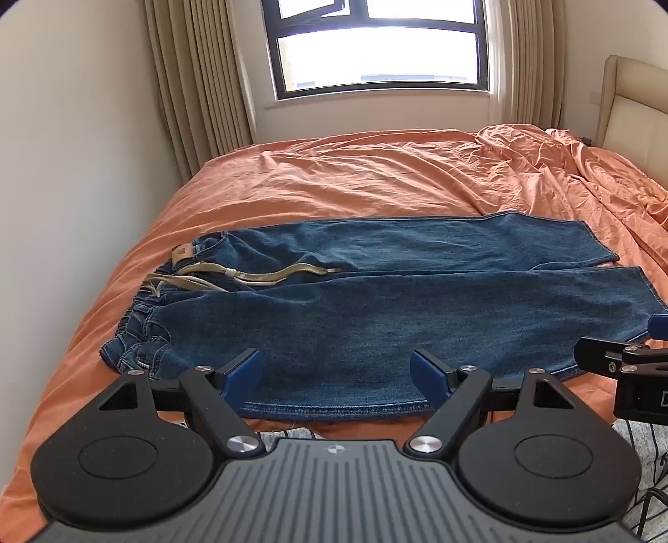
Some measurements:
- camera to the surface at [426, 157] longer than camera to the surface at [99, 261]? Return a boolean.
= false
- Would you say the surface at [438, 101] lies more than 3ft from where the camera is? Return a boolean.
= true
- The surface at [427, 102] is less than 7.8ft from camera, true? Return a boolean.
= true
